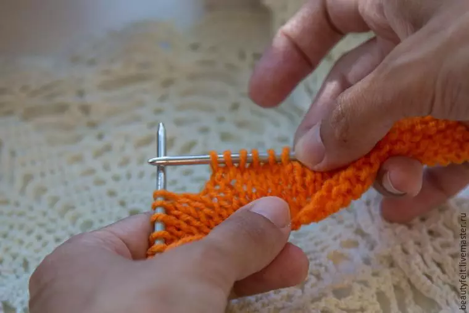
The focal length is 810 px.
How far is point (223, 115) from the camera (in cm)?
42.9
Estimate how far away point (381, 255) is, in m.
0.364
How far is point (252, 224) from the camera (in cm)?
30.7
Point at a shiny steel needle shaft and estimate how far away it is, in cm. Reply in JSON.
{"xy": [205, 159], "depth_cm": 34.9}
